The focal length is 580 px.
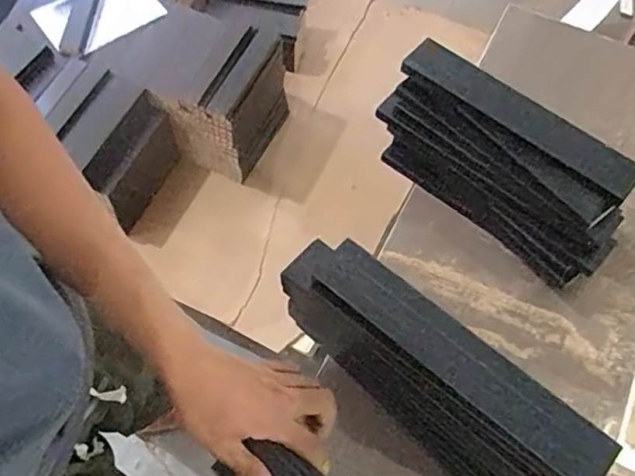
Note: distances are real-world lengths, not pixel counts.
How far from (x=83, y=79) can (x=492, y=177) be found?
1.271 meters

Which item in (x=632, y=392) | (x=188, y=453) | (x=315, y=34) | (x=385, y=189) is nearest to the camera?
(x=632, y=392)

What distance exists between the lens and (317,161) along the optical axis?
170.6 cm

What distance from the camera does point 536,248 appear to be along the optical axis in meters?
0.689

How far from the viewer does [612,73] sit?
3.205 feet

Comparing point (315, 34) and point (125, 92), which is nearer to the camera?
point (125, 92)

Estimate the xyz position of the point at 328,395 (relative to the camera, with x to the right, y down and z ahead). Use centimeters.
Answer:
(1.0, 15.0, 53.9)

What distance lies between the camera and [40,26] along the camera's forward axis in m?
1.596

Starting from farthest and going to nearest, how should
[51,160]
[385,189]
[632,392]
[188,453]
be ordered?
[385,189] → [188,453] → [632,392] → [51,160]

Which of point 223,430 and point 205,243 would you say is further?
point 205,243

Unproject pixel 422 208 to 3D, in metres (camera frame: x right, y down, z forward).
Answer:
(0.141, -0.037, 0.789)

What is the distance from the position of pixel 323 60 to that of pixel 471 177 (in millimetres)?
1346

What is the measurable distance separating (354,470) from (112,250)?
1.168 ft

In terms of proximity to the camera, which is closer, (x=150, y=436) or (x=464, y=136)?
(x=464, y=136)

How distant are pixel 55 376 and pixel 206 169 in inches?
51.19

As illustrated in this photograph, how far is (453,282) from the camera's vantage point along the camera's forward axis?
726 mm

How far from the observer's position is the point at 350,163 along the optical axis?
1662 millimetres

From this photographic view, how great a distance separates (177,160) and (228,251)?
11.93 inches

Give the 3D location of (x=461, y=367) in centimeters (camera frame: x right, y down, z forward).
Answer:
(12.0, 10.9, 47.9)

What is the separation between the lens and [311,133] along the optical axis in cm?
180.1

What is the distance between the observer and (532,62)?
106.1 cm

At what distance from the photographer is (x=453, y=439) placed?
21.52 inches

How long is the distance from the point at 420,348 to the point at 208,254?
1.118 m
